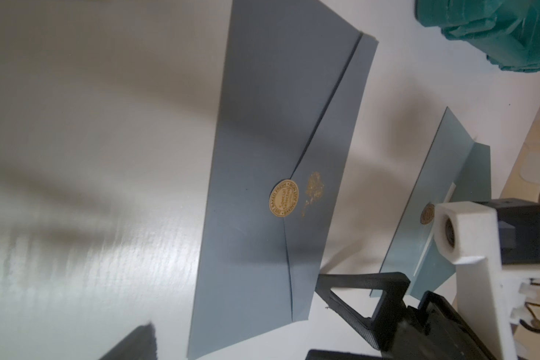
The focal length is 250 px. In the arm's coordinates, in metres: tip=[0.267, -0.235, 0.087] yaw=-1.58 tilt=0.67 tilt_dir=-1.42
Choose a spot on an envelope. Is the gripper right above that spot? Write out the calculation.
Envelope: at (279, 170)
Spot straight below the gripper: (202, 252)
Offset right in the picture ≈ 0.056 m
Offset up in the picture ≈ 0.040 m
Picture right, in the arm's axes = (cos(yaw), sin(yaw)) = (cos(-1.58), sin(-1.58)) = (-0.009, -1.000)
Picture up, in the arm's axes = (-sin(yaw), cos(yaw)) = (1.000, -0.009)
Move = offset right × picture right + offset up × picture up = 0.056 × (-0.009, -1.000) + 0.040 × (1.000, -0.009) = (0.039, -0.056) m
Target = tip + move = (0.267, -0.235) + (0.039, -0.056) = (0.306, -0.291) m
Distance to move = √(0.039² + (-0.056)²) = 0.068 m
Lined up (within 0.02 m)? 0.068 ≥ 0.02, so no
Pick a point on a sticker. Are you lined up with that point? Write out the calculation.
Sticker: at (284, 198)
Spot straight below the gripper: (202, 252)
Offset right in the picture ≈ 0.061 m
Offset up in the picture ≈ 0.020 m
Picture right, in the arm's axes = (cos(yaw), sin(yaw)) = (cos(-1.58), sin(-1.58)) = (-0.009, -1.000)
Picture up, in the arm's axes = (-sin(yaw), cos(yaw)) = (1.000, -0.009)
Move = offset right × picture right + offset up × picture up = 0.061 × (-0.009, -1.000) + 0.020 × (1.000, -0.009) = (0.019, -0.061) m
Target = tip + move = (0.267, -0.235) + (0.019, -0.061) = (0.286, -0.296) m
Distance to move = √(0.019² + (-0.061)²) = 0.064 m
Lined up (within 0.02 m)? 0.064 ≥ 0.02, so no
